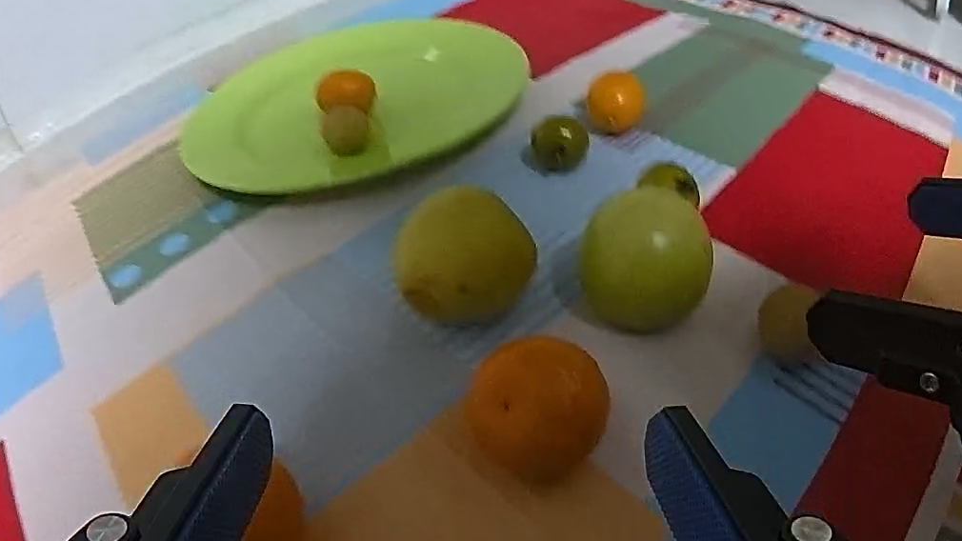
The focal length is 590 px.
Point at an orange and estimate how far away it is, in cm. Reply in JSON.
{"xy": [540, 408], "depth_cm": 14.8}
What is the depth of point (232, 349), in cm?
22.1
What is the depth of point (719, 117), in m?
0.303
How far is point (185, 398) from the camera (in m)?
0.204
